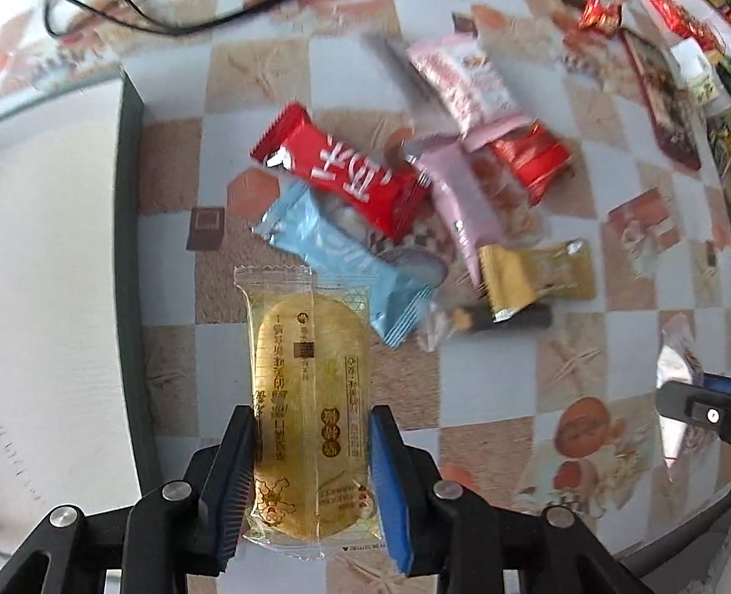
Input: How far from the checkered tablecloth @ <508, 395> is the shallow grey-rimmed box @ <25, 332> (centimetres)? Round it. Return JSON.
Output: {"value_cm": 30}
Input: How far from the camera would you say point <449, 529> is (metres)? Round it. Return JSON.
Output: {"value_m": 0.07}
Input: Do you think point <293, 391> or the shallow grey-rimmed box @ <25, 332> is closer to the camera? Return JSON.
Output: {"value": "point <293, 391>"}
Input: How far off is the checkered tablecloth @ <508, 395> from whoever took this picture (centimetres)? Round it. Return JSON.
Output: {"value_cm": 21}
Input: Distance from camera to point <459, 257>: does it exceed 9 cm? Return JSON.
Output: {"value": true}
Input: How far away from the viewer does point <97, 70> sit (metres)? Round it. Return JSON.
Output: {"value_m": 0.19}
